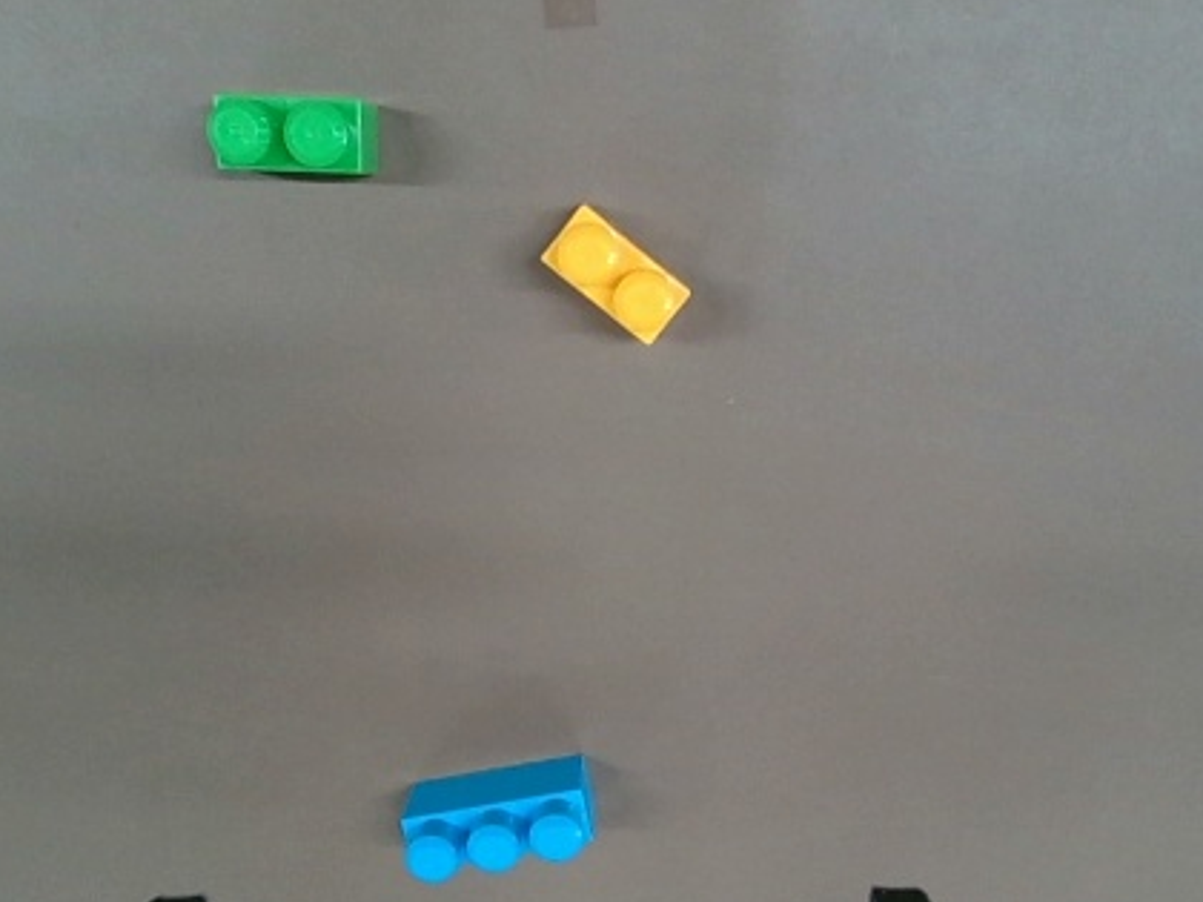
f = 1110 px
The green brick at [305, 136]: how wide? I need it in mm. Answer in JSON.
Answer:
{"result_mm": 32}
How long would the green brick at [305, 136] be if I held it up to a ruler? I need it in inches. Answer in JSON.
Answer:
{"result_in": 2.7}
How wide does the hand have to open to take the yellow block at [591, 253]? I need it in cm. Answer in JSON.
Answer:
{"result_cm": 3.1}
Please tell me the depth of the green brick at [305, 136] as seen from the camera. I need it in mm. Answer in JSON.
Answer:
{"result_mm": 463}
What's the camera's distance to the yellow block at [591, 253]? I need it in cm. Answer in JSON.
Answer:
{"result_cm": 48.5}
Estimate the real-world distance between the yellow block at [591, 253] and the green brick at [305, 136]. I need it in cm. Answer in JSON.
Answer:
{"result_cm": 12.9}
